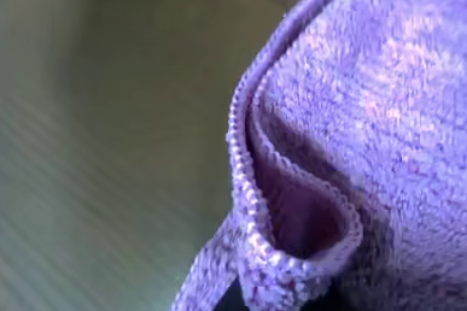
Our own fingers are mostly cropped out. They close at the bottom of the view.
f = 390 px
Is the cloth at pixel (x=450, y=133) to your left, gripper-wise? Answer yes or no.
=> no
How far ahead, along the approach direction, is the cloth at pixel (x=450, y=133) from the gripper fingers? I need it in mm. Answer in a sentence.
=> The remaining forward travel before the fingers are even with the cloth at pixel (x=450, y=133) is 44 mm.
